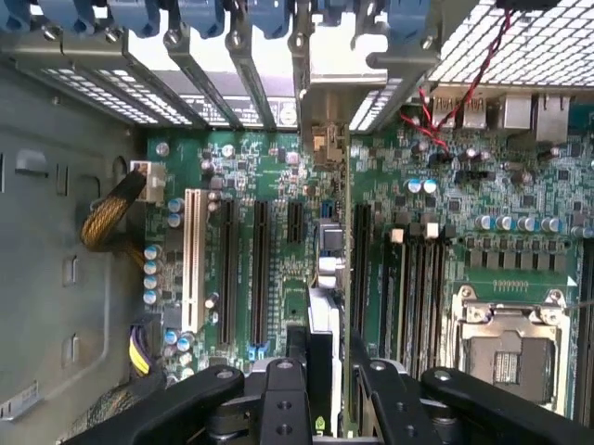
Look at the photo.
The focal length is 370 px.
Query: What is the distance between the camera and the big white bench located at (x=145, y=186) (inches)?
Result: I can't tell, because I don't see any big white bench.
Query: camera to the board located at (x=251, y=167) distance pls
Measure in inches.
Result: 8.9 in
